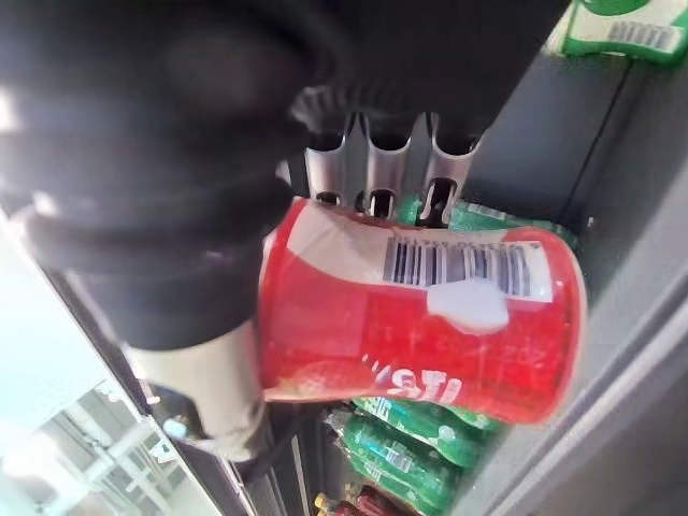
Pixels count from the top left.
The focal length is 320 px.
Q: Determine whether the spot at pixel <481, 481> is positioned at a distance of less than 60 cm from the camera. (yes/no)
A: yes
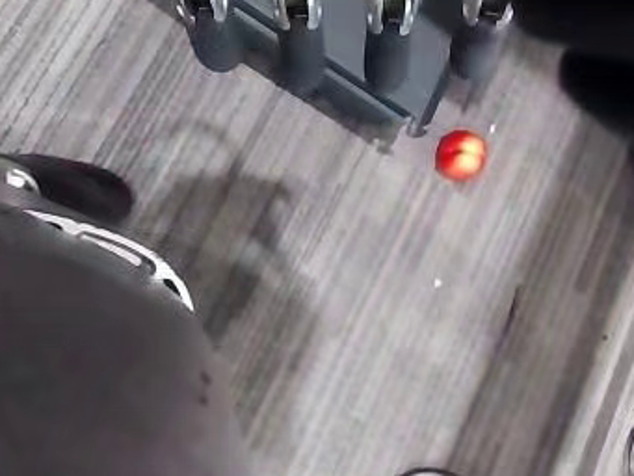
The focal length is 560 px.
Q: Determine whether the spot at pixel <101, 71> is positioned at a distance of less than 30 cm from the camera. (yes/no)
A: no
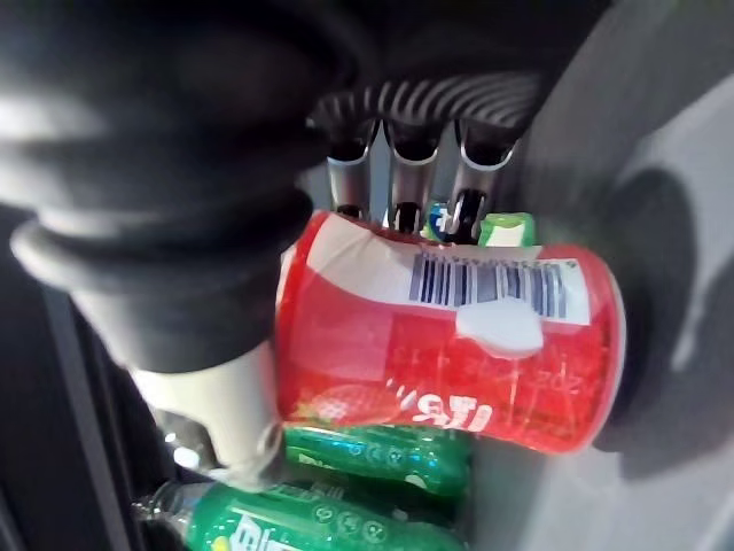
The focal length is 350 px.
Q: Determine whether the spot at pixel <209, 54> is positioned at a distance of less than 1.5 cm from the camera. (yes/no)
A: no
